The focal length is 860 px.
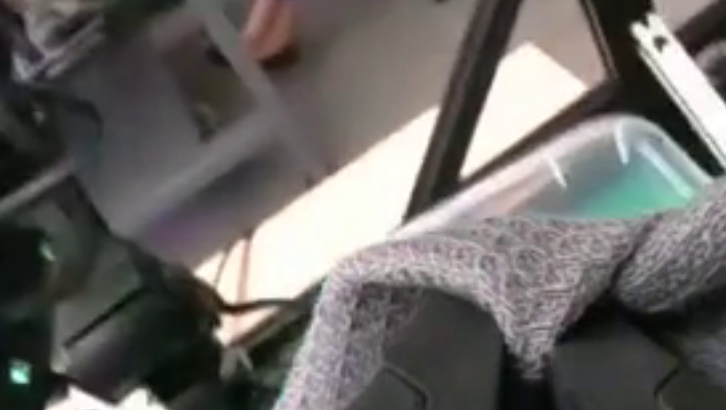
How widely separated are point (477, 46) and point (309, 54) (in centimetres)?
205.1

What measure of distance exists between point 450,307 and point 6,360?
0.941ft

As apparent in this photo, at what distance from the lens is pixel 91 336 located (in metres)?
0.499

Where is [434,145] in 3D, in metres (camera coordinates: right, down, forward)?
(0.045, -0.037, 0.529)

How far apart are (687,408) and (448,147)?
46.1 cm

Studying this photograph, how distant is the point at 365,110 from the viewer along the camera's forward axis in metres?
2.214

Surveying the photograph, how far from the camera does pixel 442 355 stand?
0.077 metres

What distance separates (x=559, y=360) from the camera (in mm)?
78

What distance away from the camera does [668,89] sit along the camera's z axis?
50.6cm

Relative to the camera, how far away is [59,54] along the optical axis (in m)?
2.850

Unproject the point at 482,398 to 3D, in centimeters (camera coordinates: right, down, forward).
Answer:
(1.0, 1.5, 6.9)

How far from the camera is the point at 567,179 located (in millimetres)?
451

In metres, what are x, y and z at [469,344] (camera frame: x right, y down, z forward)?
(0.010, 0.013, 0.079)

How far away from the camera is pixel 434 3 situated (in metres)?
2.410

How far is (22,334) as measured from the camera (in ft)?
1.125
